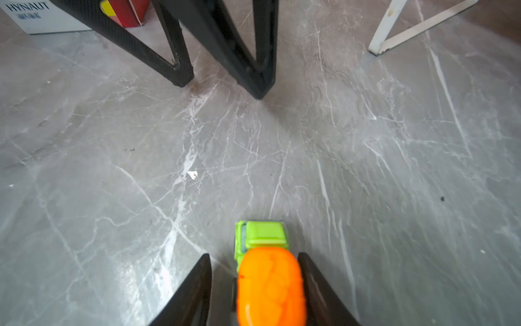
Prompt: Please estimate the fingertips' distance from the orange drum at (270, 287). I need it in inches.
Response: 0.9 in.

